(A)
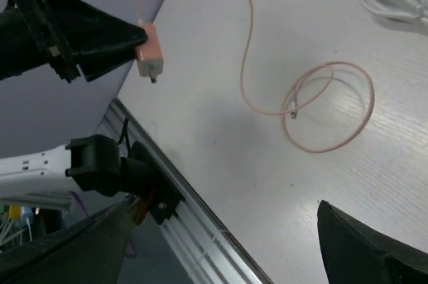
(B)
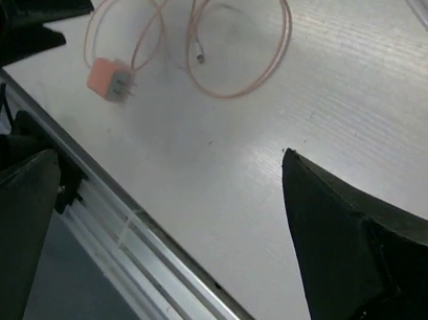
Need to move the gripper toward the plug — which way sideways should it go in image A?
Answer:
left
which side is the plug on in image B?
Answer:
left
